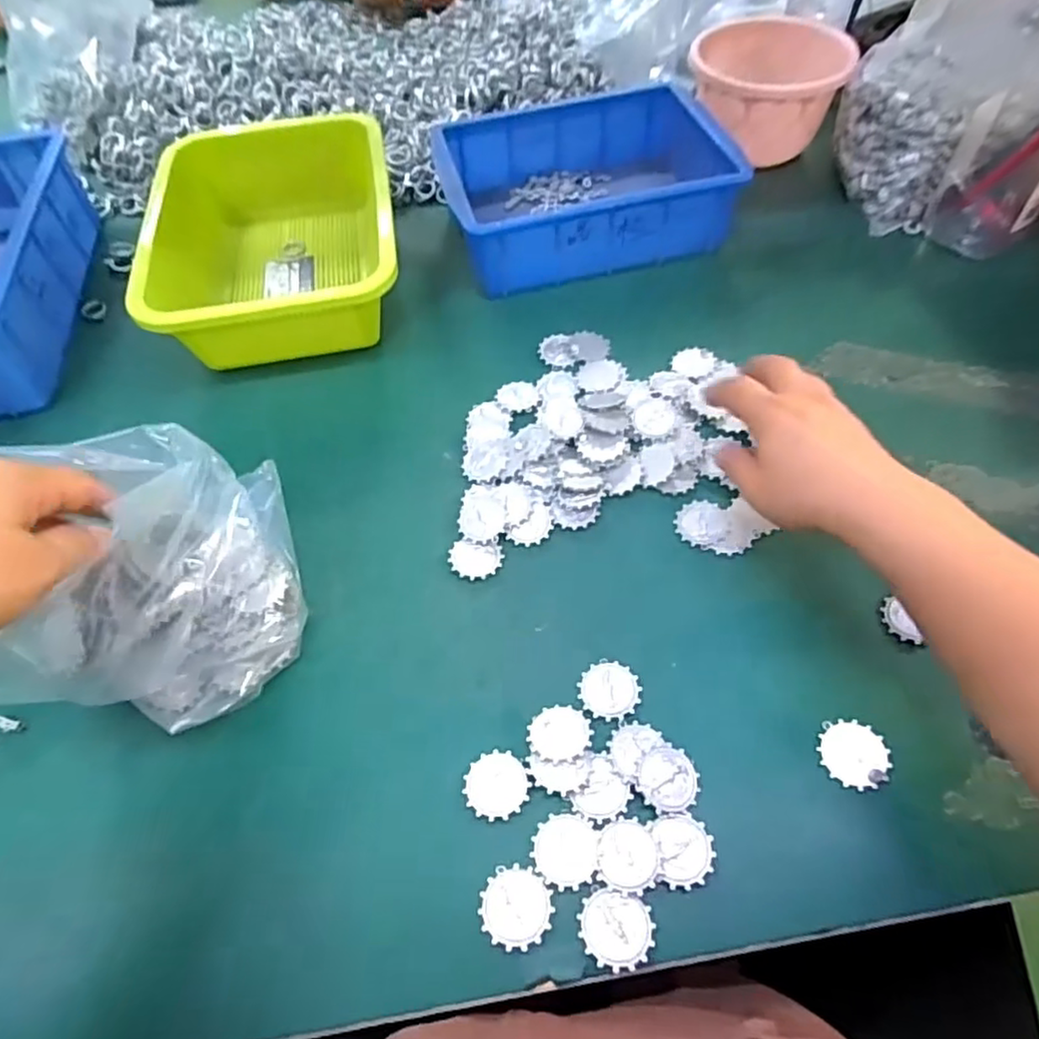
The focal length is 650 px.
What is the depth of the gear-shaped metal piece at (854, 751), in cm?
34.2
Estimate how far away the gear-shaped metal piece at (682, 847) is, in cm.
31.7
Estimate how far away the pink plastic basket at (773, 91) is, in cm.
62.2
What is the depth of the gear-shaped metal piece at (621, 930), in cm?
30.0
